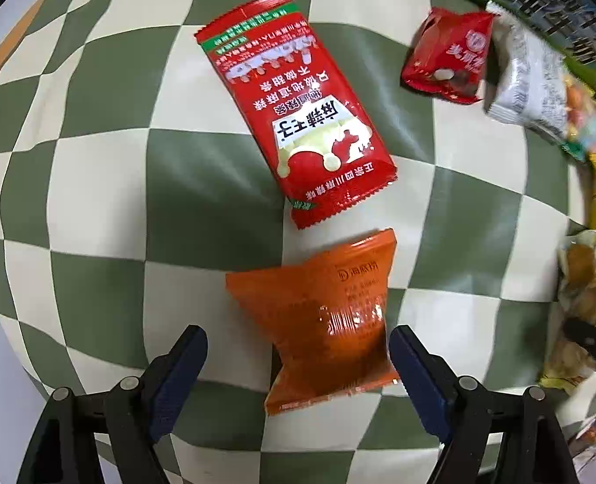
[request] Find the distance between the spot at (462, 397) and the spot at (362, 347). (Unit: inches) Round it. Use a full sentence.
[reply] The straight-line distance between the spot at (462, 397) and the spot at (362, 347) is 3 inches.
[request] Distance of the spot at (136, 123) from the lens (inches)? Round it. Use a full sentence.
[reply] The distance from the camera to the spot at (136, 123) is 5 inches.
[request] Range to the spot at (263, 284) (inches)? Round it. Use a full sentence.
[reply] The depth at the spot at (263, 284) is 5 inches.
[request] Along the viewing direction, how far away is the spot at (362, 347) (inches)? Round it. Use a full sentence.
[reply] In this image, the depth of the spot at (362, 347) is roughly 5 inches.
[request] Which is at a greater distance from the camera, the spot at (123, 138) or the spot at (462, 397)? Use a full sentence.
[reply] Of the pair the spot at (123, 138) and the spot at (462, 397), the one farther out is the spot at (123, 138).
[request] Depth reading at the spot at (416, 323) (inches)? Round it. Use a full sentence.
[reply] The camera sees the spot at (416, 323) at a depth of 6 inches.
[request] Measure the straight-line distance from the spot at (123, 138) to the spot at (263, 284). (Unit: inches) Round it. Use a full sentence.
[reply] Taking depth into account, the spot at (123, 138) and the spot at (263, 284) are 5 inches apart.
